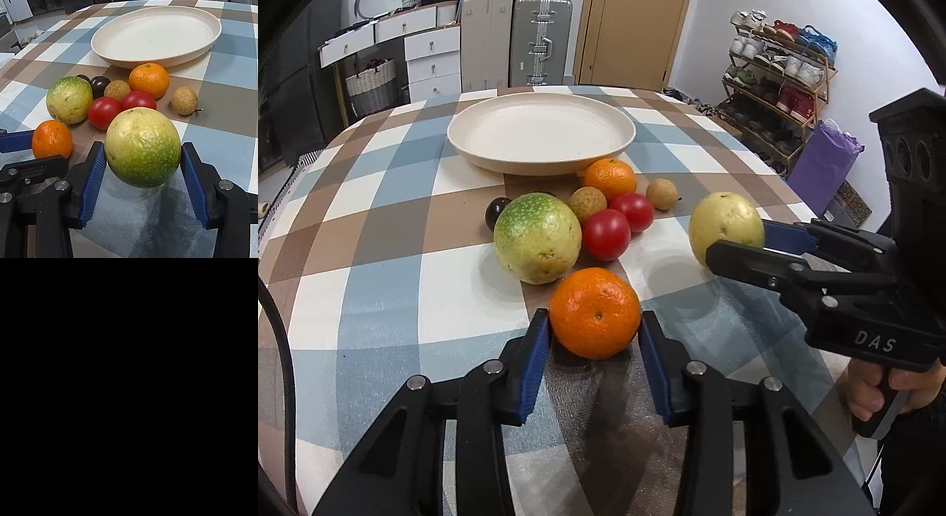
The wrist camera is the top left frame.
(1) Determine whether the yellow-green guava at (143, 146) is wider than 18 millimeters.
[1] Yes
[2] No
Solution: [1]
